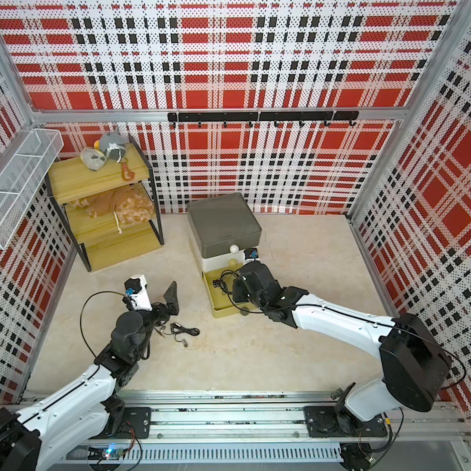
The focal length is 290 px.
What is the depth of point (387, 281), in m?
1.07
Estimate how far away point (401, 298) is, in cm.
98.7
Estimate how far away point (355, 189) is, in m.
1.19
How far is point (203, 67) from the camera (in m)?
0.82
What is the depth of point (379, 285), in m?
1.07
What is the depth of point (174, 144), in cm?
102.2
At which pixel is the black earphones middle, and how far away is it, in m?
(176, 328), 0.910 m
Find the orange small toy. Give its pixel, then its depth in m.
(128, 175), 0.872 m
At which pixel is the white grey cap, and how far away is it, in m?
(94, 158), 0.849 m
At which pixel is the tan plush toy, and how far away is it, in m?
(132, 204), 0.900 m
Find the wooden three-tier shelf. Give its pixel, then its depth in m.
(109, 213), 0.960 m
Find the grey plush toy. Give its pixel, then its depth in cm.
(113, 143), 87.3 cm
